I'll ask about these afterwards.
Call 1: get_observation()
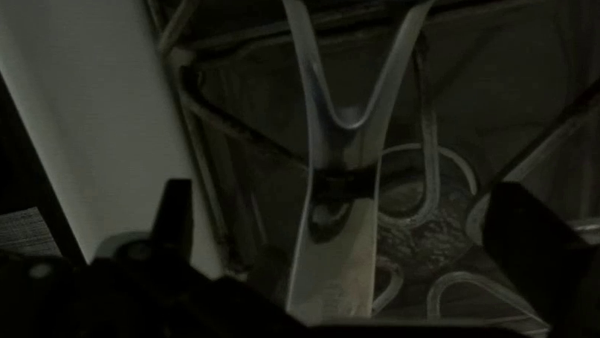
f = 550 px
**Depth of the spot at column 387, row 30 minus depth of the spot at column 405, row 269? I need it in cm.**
-6.0 centimetres

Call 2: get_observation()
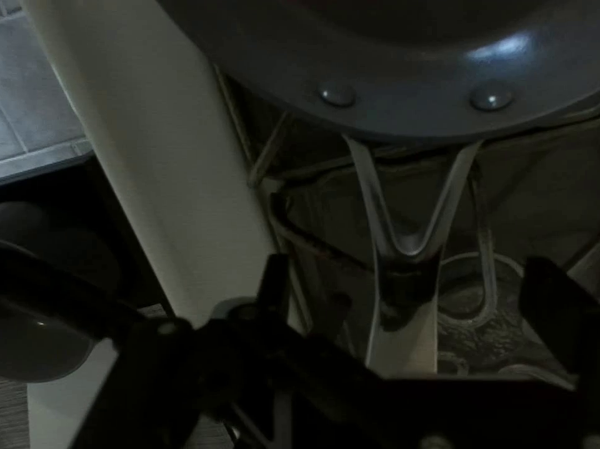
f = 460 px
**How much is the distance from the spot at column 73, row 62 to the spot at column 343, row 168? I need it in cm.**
14.0 centimetres

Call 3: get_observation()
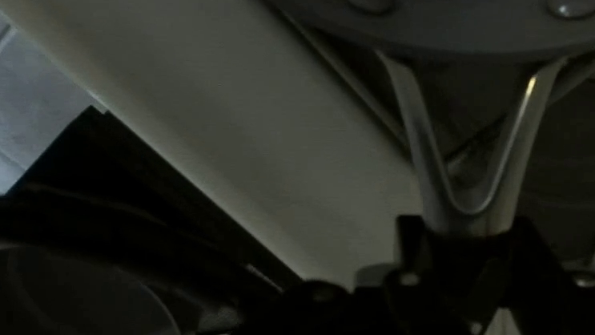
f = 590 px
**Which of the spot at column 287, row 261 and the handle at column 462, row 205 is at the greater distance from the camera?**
the spot at column 287, row 261

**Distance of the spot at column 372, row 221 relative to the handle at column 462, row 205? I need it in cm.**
10.9 centimetres

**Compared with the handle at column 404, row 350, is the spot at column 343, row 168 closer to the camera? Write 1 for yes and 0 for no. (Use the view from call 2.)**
0

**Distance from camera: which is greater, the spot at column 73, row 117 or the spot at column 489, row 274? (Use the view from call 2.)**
the spot at column 73, row 117

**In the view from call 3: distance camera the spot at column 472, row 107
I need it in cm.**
23.9 centimetres

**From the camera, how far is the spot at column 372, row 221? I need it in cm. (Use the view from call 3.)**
25.9 centimetres

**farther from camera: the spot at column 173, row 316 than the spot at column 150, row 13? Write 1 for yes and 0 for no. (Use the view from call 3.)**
1

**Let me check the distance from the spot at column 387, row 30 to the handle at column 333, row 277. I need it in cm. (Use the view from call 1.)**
12.2 centimetres

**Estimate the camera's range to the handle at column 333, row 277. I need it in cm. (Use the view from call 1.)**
18.2 centimetres

